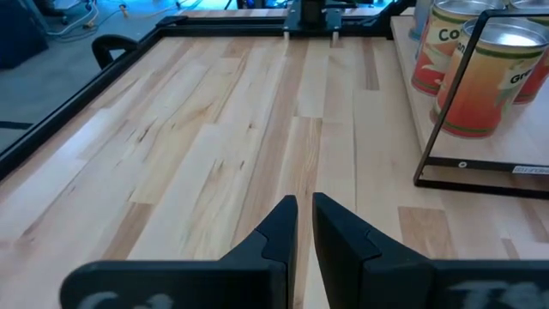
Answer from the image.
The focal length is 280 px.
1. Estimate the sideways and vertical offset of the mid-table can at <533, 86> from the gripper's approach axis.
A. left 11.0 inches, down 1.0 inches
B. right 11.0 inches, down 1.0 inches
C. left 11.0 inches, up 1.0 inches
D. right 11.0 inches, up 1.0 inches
D
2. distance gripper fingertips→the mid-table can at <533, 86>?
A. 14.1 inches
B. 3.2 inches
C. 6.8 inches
A
